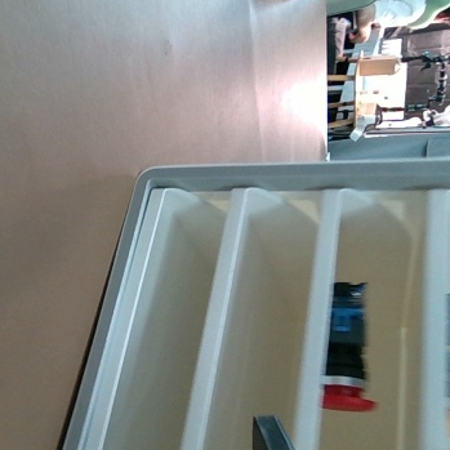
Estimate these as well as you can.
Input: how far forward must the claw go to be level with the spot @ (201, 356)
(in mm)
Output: 162 mm
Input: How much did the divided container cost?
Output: Can't tell from the photo
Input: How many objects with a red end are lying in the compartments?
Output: One
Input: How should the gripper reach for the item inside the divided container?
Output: From above, avoiding the divider walls
